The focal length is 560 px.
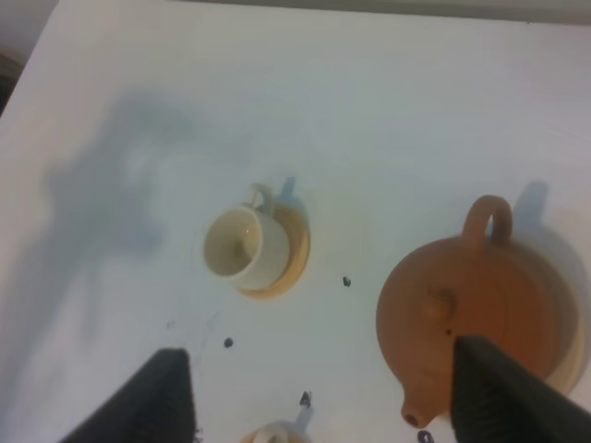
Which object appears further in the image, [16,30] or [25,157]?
[16,30]

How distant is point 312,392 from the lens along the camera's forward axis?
36.2cm

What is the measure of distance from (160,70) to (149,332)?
0.250 metres

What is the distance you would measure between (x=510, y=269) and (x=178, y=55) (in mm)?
385

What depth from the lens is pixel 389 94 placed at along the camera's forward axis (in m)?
0.395

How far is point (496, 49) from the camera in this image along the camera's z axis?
363 mm

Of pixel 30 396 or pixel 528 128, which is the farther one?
pixel 30 396

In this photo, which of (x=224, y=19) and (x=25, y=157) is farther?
(x=25, y=157)

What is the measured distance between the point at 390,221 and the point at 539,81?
122mm

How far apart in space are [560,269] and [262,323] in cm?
19.5

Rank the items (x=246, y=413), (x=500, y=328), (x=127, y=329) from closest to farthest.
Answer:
(x=500, y=328)
(x=246, y=413)
(x=127, y=329)

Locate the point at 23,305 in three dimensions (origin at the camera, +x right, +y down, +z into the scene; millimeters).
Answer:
(-265, 80, 549)

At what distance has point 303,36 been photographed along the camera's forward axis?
0.455m

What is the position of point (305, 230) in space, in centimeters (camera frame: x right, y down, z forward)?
(0.5, 0.5, 39.7)

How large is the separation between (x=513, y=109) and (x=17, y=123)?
1.812ft

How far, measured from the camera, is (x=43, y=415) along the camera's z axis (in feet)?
1.603

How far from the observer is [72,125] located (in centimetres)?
59.3

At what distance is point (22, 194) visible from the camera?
606mm

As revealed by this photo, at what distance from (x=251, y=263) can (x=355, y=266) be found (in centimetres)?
6.9

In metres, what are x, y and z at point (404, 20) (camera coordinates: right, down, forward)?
(0.077, -0.145, 0.407)

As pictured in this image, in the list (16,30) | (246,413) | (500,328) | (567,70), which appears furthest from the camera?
(16,30)

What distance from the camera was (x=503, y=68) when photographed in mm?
356

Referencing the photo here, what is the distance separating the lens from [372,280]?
0.361 meters
